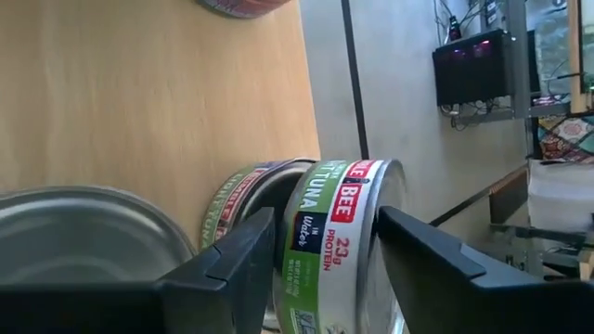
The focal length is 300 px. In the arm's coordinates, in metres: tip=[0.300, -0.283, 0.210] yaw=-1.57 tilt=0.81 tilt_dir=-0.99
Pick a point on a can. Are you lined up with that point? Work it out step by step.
Can: at (335, 298)
Going straight down, the gripper lands at: (332, 219)
Gap right in the picture: about -0.010 m
Gap up in the picture: about -0.022 m
Picture right, in the arm's axes = (cos(yaw), sin(yaw)) = (cos(-1.57), sin(-1.57)) = (0.001, -1.000)
Picture up, in the arm's axes = (-sin(yaw), cos(yaw)) = (1.000, 0.001)
Move = gap right * picture right + gap up * picture up = -0.010 * (0.001, -1.000) + (-0.022) * (1.000, 0.001) = (-0.022, 0.010) m
Target = tip + move = (0.300, -0.283) + (-0.022, 0.010) = (0.278, -0.273) m
Length of the move = sqrt((-0.022)^2 + 0.010^2) = 0.024 m
Lined up (within 0.02 m)? 0.024 >= 0.02, so no
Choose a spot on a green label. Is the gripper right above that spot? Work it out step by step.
Green label: at (300, 320)
Going straight down, the gripper lands at: (332, 219)
Gap right in the picture: about -0.014 m
Gap up in the picture: about -0.032 m
Picture right, in the arm's axes = (cos(yaw), sin(yaw)) = (cos(-1.57), sin(-1.57)) = (0.001, -1.000)
Picture up, in the arm's axes = (-sin(yaw), cos(yaw)) = (1.000, 0.001)
Move = gap right * picture right + gap up * picture up = -0.014 * (0.001, -1.000) + (-0.032) * (1.000, 0.001) = (-0.032, 0.014) m
Target = tip + move = (0.300, -0.283) + (-0.032, 0.014) = (0.268, -0.269) m
Length of the move = sqrt((-0.032)^2 + 0.014^2) = 0.035 m
Lined up (within 0.02 m)? 0.035 >= 0.02, so no
